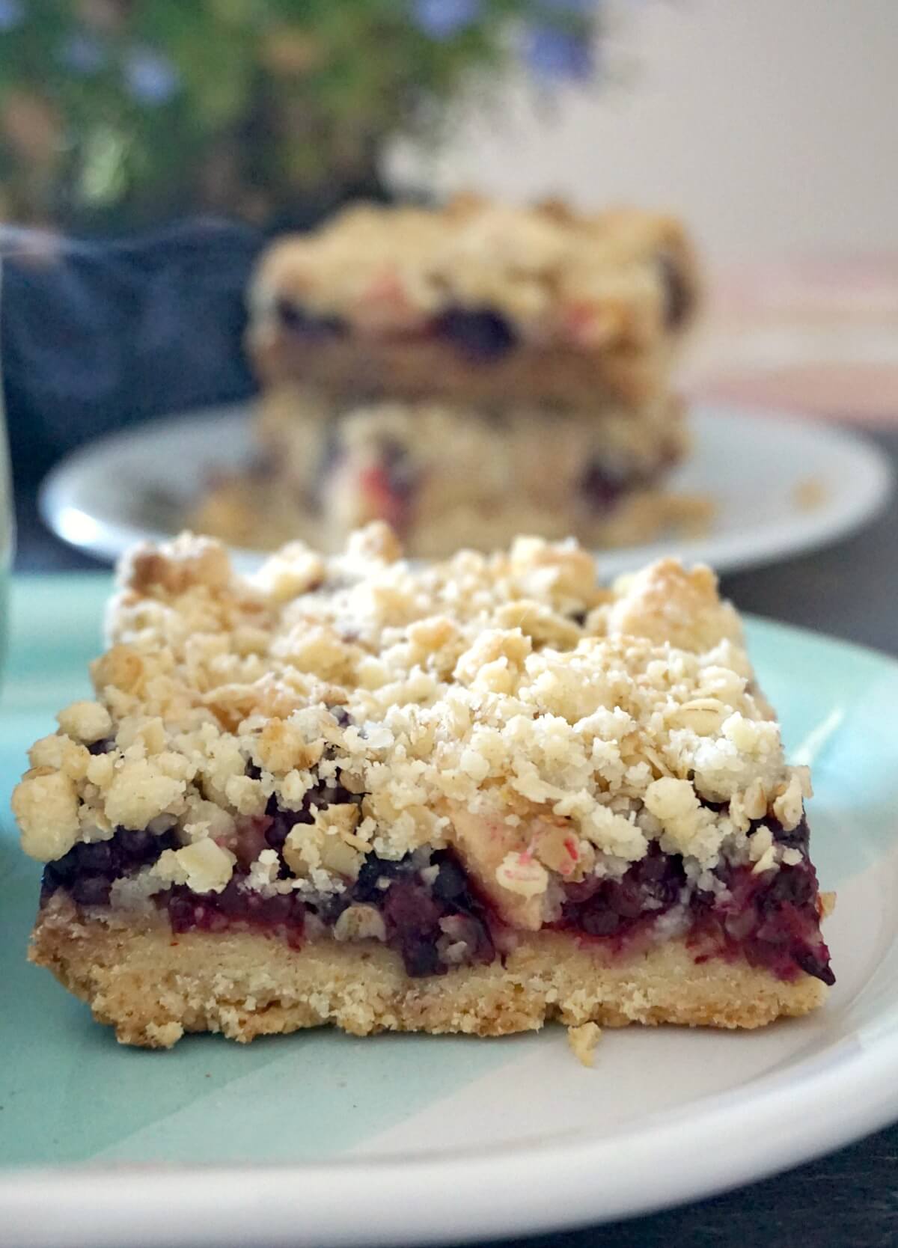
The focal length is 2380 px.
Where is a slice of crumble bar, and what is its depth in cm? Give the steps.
Pixel: (420, 799)
Opposite edges: (20, 786), (801, 818)
Span in pixels = sqrt((801 - 20)^2 + (818 - 786)^2) = 782 px
Actual span: about 6.4 cm
Depth = focal length * actual span / span in pixels = 2380 * 6.4 / 782 = 19.5 cm
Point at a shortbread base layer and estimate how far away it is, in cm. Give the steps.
Pixel: (379, 984)
Opposite edges: (29, 952), (822, 996)
Span in pixels = sqrt((822 - 29)^2 + (996 - 952)^2) = 794 px
Actual span: about 6.5 cm
Depth = focal length * actual span / span in pixels = 2380 * 6.5 / 794 = 19.5 cm
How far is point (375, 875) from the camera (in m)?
0.194
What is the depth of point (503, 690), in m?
0.200
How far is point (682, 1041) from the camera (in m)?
0.189
